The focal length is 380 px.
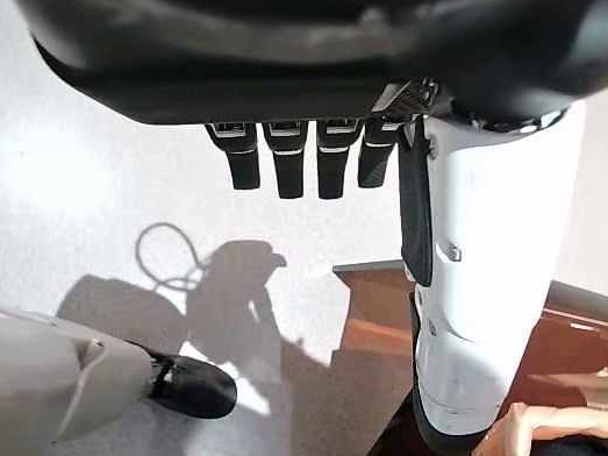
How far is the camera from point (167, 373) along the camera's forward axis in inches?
18.20

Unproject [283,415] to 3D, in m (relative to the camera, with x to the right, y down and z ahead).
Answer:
(-0.030, 0.268, 0.541)

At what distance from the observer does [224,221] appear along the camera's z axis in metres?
0.59

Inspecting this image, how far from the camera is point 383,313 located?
0.62 meters

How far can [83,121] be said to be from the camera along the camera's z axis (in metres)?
0.58

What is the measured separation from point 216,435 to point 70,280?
0.949 ft

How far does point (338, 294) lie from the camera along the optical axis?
0.61 m

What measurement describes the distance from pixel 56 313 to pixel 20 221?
0.453 feet

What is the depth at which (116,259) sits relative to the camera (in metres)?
0.54

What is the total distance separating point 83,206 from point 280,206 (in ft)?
0.96

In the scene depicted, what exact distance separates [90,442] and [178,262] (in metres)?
0.25

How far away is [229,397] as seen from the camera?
498 millimetres

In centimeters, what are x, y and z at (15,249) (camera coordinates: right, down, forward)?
(-38.8, 2.9, 51.0)

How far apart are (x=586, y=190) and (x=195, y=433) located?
2.873 feet

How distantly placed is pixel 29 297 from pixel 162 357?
194 mm

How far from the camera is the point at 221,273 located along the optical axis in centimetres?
57.0

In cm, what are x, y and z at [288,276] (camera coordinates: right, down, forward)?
(-2.4, 7.7, 59.6)

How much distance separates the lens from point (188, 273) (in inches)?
21.99
